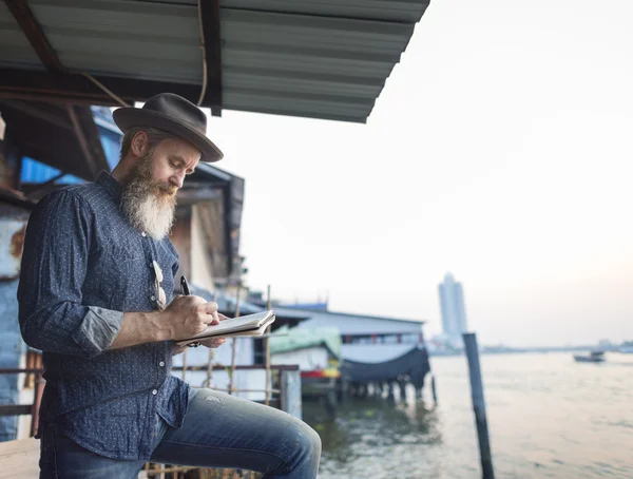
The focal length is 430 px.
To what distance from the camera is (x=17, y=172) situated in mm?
8078

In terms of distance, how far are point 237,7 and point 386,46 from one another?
0.93 metres

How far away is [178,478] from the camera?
579cm

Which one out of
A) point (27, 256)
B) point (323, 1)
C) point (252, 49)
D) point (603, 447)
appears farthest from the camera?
point (603, 447)

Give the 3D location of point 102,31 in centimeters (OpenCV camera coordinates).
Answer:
(-139, -136, 282)

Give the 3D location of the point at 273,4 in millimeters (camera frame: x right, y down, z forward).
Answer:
(-245, -1347, 2480)

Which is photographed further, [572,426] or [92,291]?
[572,426]

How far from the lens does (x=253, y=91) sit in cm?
338

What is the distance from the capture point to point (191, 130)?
181 cm

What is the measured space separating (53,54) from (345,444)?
724 inches

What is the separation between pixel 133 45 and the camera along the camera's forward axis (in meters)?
2.96

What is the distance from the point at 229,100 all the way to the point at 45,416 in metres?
2.68

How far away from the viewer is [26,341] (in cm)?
133

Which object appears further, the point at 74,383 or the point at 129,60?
the point at 129,60

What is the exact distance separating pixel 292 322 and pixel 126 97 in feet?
55.2

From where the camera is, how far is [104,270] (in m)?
1.55

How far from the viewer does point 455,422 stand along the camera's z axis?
2380 cm

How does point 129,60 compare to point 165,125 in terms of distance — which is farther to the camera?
point 129,60

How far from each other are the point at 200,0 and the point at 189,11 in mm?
182

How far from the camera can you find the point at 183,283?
1.89m

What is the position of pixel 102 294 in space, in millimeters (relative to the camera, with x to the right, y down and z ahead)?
(-768, 199, 1554)

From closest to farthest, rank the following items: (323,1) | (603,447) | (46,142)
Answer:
(323,1) < (46,142) < (603,447)

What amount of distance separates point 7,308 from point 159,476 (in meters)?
3.68
